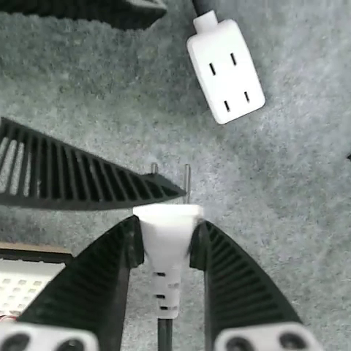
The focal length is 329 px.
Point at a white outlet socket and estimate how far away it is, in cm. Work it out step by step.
Position in the image: (228, 70)
Edge pixels: (203, 15), (244, 115)
Size in the image = sqrt((244 - 203)^2 + (115 - 15)^2) = 108 px
Physical size ≈ 5.6 cm
Distance = focal length * physical size / size in the image = 329 * 5.6 / 108 = 17.1 cm
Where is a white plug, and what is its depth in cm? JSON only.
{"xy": [165, 234], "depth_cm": 11.4}
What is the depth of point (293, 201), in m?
0.230
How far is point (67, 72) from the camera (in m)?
0.192
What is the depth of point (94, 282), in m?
0.090
